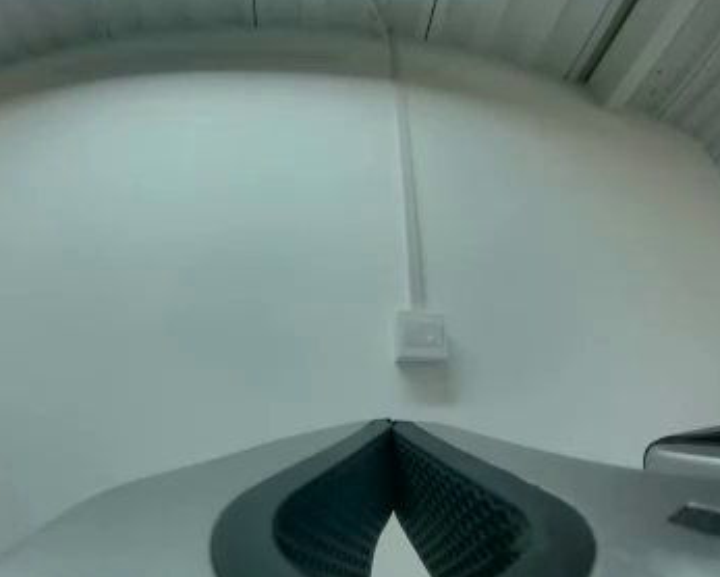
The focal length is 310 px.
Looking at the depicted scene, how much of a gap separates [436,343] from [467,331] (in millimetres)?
97

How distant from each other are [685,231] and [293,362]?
4.497 feet

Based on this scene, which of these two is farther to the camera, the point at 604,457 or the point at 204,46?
the point at 204,46

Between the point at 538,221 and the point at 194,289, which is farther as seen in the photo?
the point at 538,221

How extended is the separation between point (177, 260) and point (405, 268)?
454 mm

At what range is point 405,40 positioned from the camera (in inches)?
42.35

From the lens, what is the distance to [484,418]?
0.51m

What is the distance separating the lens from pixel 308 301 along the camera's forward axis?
57.1 centimetres

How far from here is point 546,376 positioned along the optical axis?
54.4 cm

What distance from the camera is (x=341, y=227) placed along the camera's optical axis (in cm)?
64.4

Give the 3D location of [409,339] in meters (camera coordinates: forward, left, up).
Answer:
(0.511, -0.082, -0.085)

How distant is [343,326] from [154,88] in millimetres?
977

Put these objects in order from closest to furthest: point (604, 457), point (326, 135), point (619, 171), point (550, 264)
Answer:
point (604, 457) < point (550, 264) < point (326, 135) < point (619, 171)

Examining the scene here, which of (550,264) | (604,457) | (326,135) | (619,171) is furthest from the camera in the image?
(619,171)

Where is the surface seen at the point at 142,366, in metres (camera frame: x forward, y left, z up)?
(0.495, 0.382, -0.139)

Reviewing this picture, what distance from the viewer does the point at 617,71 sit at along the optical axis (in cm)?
102.6

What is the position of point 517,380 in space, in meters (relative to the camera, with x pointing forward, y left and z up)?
(0.537, -0.294, -0.179)

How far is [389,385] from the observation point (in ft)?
1.71

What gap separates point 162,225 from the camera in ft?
2.01

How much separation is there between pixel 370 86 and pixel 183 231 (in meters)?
0.71

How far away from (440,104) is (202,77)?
77.8cm

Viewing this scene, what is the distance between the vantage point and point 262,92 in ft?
2.70

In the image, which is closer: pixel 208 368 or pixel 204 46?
pixel 208 368
